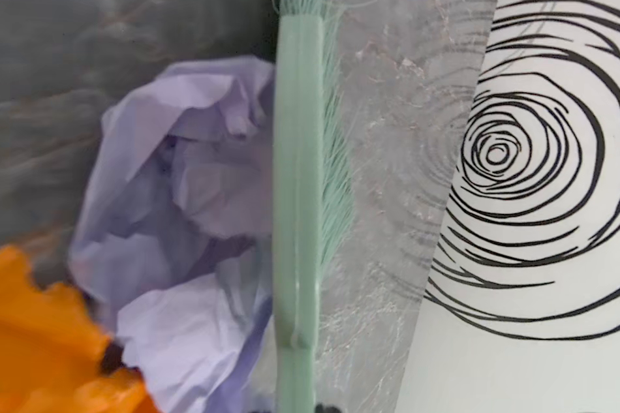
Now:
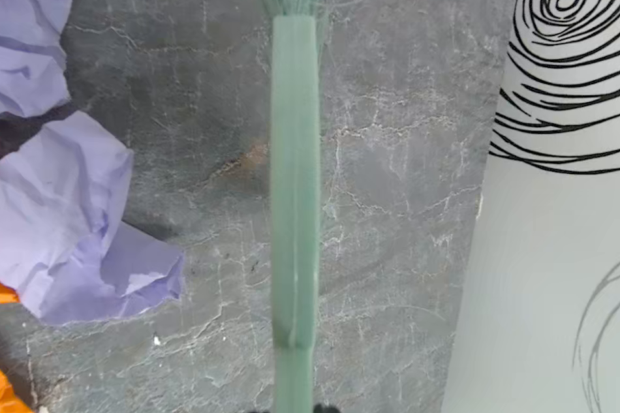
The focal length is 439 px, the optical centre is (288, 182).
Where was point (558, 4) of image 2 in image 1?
[488, 157]
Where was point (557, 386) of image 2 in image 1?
out of view
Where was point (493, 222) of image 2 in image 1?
[411, 364]
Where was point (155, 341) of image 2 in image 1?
out of view
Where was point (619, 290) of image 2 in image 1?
out of view
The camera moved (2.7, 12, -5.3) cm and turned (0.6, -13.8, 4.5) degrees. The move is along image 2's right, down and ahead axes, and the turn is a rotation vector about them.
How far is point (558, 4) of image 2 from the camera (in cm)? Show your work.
Same point in image 1: (488, 157)
Lens distortion: small, but non-square pixels can throw off triangulation
Depth by eye ≈ 41.3 cm
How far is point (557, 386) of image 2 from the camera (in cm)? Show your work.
Same point in image 1: out of view, so can't triangulate
Depth by eye ≈ 38.4 cm
